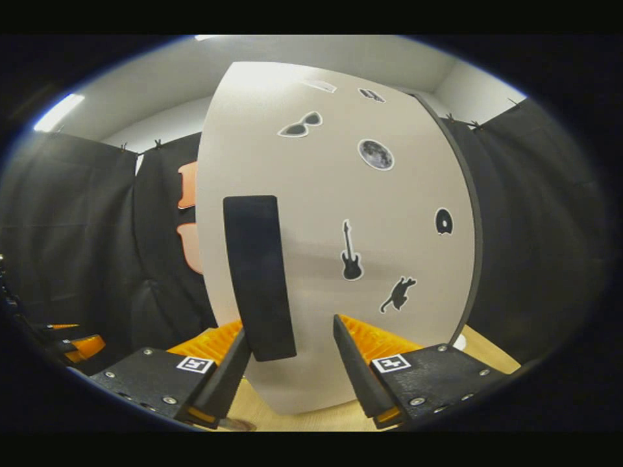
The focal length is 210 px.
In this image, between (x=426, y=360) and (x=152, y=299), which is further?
(x=152, y=299)

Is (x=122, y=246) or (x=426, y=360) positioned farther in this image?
(x=122, y=246)

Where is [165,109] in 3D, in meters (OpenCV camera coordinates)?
(-1.047, -1.069, 0.970)

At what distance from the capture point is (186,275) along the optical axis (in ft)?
2.50

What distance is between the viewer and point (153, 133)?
0.95 metres

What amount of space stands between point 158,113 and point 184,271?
1373mm

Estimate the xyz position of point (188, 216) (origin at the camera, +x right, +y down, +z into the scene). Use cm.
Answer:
(-50.6, -8.2, 74.1)

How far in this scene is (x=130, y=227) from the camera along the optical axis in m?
0.68

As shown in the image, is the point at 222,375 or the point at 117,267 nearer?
the point at 222,375

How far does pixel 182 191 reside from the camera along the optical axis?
2.389 feet

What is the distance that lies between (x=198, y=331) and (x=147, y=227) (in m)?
0.62

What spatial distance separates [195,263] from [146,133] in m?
1.20

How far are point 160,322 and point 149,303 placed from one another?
12.2cm

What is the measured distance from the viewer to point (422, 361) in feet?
0.21

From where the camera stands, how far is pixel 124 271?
674mm

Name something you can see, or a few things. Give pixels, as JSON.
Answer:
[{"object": "bright strip light", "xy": [58, 111]}]

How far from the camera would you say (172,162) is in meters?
0.71

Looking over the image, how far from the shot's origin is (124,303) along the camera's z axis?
66.6 cm
